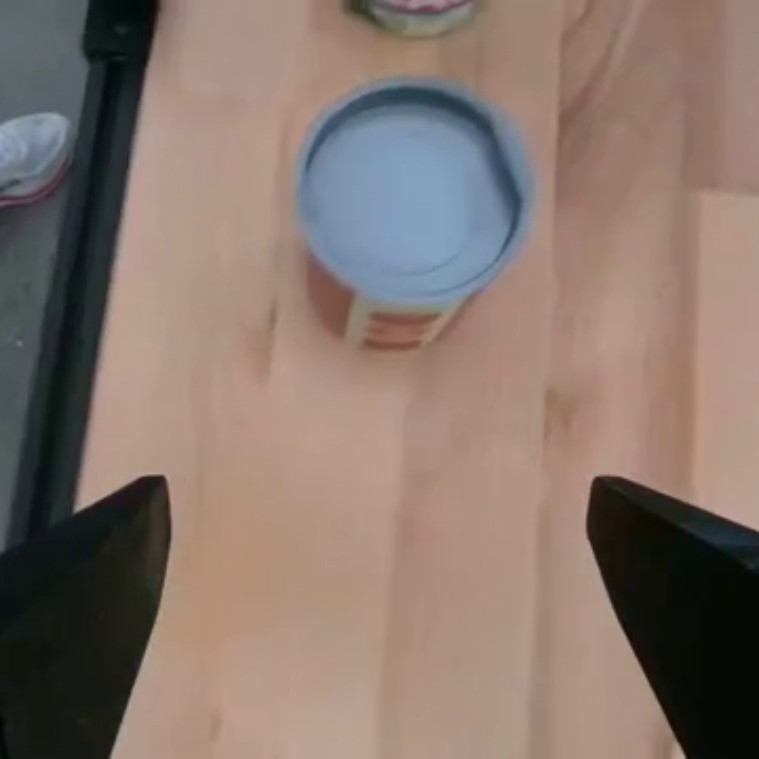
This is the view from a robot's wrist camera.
Is the gripper more to the left than the can at pixel (412, 159) is? Return a boolean.
true
How far ahead of the fingertips is the can at pixel (412, 159), measured along the gripper's pointing direction? Tell me briefly.
About 10.1 cm.
How far is the can at pixel (412, 159) displaced vertically from the end effector's aim, in the end effector frame? Tell me briefly.
Should be 4.8 cm up.
